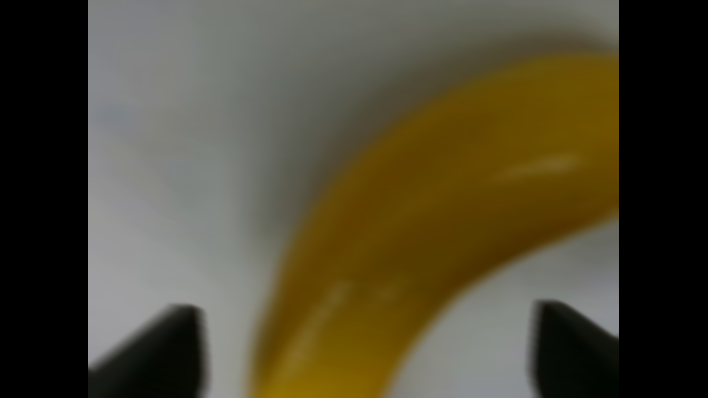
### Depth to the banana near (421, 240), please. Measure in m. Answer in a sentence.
The banana near (421, 240) appears at a camera distance of 0.099 m.

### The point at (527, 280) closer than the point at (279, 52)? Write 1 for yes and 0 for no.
0

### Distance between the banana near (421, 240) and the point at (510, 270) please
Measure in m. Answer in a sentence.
The 3D distance between the banana near (421, 240) and the point at (510, 270) comes to 0.049 m.

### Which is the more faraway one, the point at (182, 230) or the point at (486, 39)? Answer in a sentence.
Comparing how far the point at (182, 230) and the point at (486, 39) are from the camera, the farther is the point at (182, 230).

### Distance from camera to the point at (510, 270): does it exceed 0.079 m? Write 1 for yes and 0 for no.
1

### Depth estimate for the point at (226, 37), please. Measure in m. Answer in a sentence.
The z-distance from the camera to the point at (226, 37) is 0.110 m.

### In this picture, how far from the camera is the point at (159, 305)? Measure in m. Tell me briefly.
The depth at the point at (159, 305) is 0.151 m.

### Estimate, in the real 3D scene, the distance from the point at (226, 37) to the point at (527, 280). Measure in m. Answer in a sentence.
distance from the point at (226, 37) to the point at (527, 280) is roughly 0.099 m

